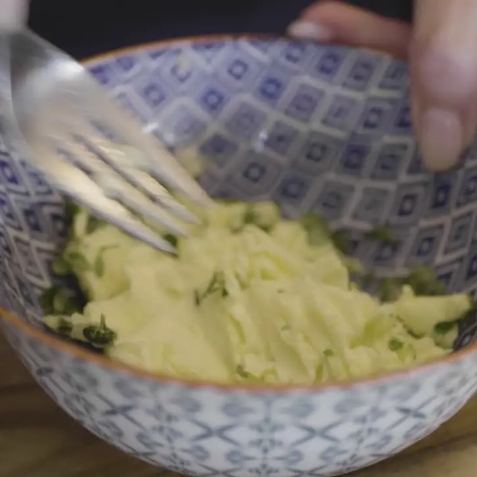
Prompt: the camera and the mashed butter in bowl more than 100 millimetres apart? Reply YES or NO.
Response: YES

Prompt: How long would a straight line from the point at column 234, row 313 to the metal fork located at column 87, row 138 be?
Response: Between the point at column 234, row 313 and the metal fork located at column 87, row 138, the distance is 57 millimetres.

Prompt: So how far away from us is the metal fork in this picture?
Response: From the lens, the metal fork is about 294 millimetres away.

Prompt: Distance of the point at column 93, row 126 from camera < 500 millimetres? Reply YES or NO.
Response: YES

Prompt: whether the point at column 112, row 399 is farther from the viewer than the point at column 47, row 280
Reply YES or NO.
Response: NO

